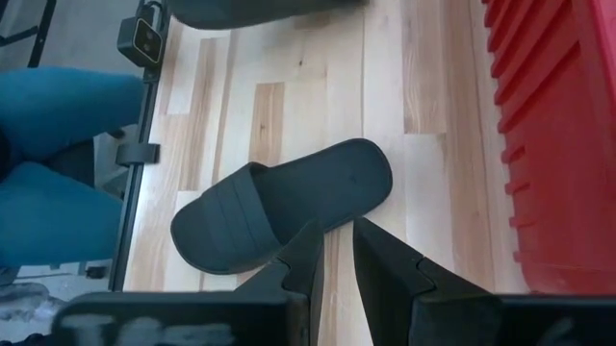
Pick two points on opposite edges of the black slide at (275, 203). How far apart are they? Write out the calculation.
Real size ≈ 23.0 cm
Edges: (179, 251), (381, 151)
Apparent size = sqrt((381 - 179)^2 + (251 - 151)^2) = 225 px
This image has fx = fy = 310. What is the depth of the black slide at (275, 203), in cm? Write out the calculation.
Depth = focal length * real size / apparent size = 310 * 23.0 / 225 = 31.7 cm
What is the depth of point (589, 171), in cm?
17.3
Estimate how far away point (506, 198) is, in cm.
30.3
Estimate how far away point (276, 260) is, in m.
0.072
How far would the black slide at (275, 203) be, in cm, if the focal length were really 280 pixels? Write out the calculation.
Depth = focal length * real size / apparent size = 280 * 23.0 / 225 = 28.6 cm
